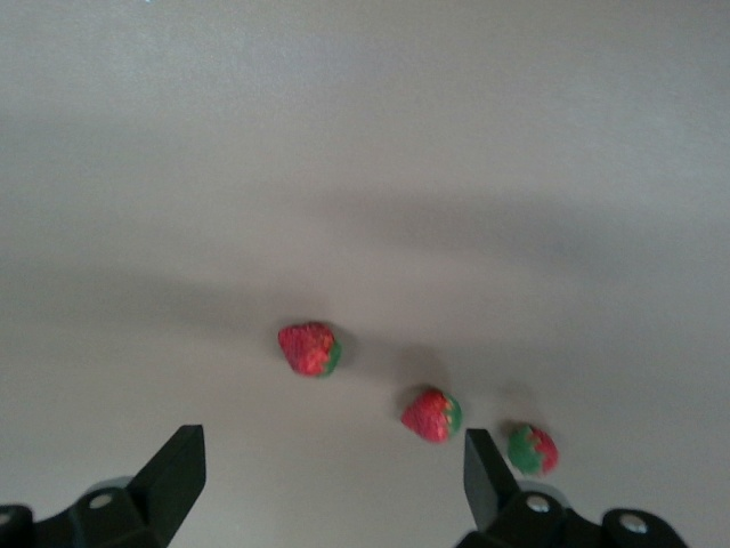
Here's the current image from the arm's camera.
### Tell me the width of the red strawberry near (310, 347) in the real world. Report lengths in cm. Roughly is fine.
I'd put it at 3 centimetres.

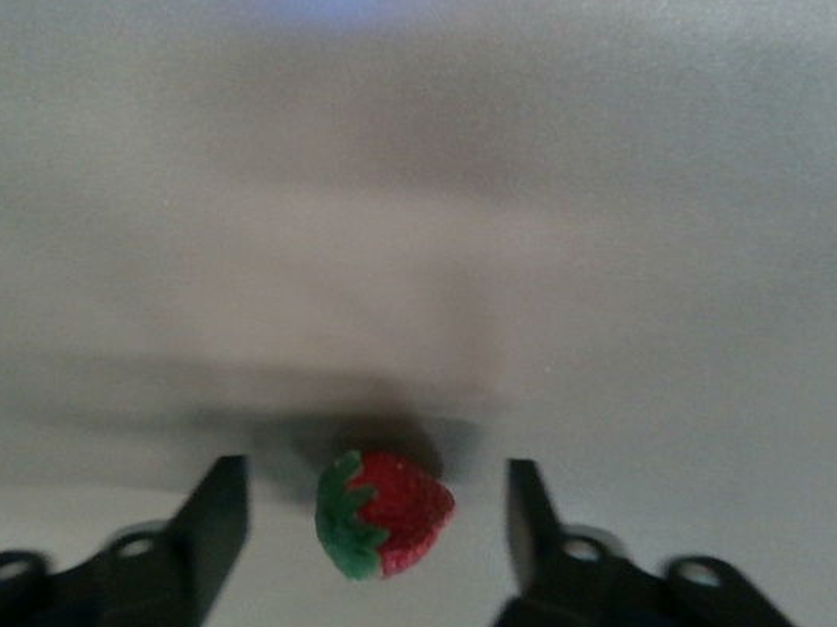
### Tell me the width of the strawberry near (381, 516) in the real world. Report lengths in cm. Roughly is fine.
I'd put it at 3 centimetres.

